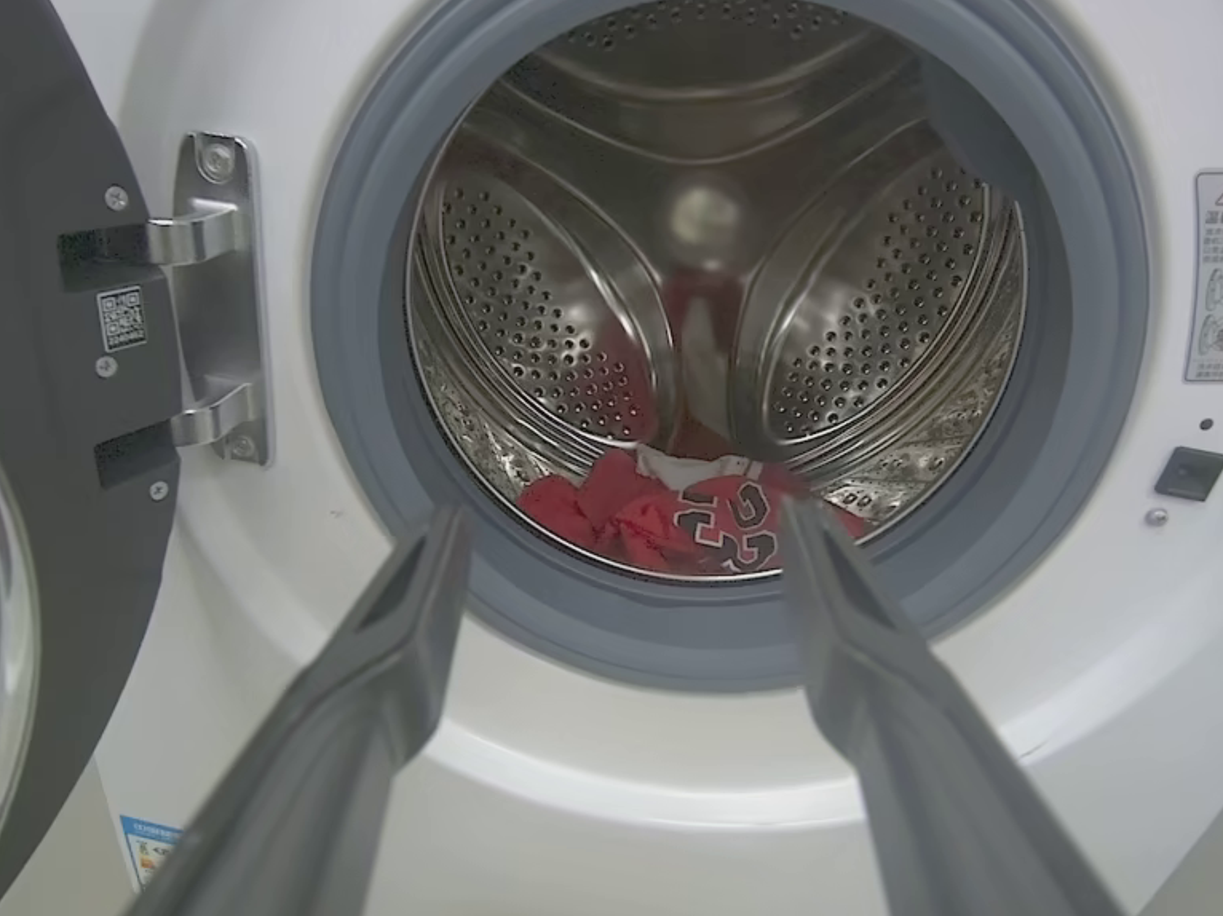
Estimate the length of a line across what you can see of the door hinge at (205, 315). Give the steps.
Real size: about 12.6 cm
Opposite edges: (193, 133), (214, 450)
Size in pixels = sqrt((214 - 193)^2 + (450 - 133)^2) = 318 px
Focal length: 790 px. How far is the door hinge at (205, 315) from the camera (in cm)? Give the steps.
Depth = focal length * real size / size in pixels = 790 * 12.6 / 318 = 31.3 cm
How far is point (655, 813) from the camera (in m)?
0.438
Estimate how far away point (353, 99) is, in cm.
29.6
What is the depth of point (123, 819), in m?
0.479
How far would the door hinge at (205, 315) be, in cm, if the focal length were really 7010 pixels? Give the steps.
Depth = focal length * real size / size in pixels = 7010 * 12.6 / 318 = 277.8 cm
